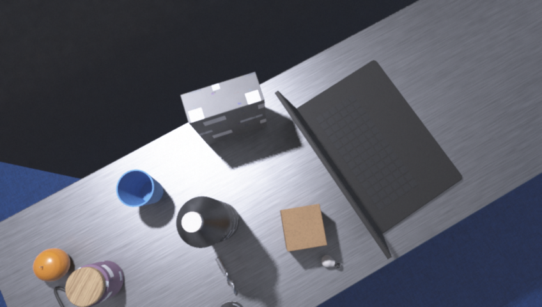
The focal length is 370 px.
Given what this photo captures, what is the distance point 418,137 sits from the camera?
88.1 cm

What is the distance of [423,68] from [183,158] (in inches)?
25.05

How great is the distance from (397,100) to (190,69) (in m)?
0.651

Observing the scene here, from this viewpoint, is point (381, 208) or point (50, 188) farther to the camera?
point (50, 188)

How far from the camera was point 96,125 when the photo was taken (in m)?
1.203

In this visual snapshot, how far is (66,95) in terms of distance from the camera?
968 mm

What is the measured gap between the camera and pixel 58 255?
31.49 inches

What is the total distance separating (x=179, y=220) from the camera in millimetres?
610

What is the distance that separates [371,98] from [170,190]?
53.3 cm

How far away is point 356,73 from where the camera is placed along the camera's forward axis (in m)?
0.910

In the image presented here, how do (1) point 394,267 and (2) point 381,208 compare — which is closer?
(2) point 381,208

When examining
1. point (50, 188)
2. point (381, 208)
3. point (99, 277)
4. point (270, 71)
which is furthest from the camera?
point (50, 188)

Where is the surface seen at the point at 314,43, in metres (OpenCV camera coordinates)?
(0.182, -0.456, 1.529)

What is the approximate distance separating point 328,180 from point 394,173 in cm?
15.5

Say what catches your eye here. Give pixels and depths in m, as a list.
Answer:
- box [303,228]: 0.763 m
- bulb [330,262]: 0.817 m
- cup [138,188]: 0.858 m

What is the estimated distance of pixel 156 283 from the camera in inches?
32.93

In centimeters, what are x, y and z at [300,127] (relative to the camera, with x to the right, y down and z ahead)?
(5.4, -4.7, 67.1)

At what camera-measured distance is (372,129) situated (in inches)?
34.79
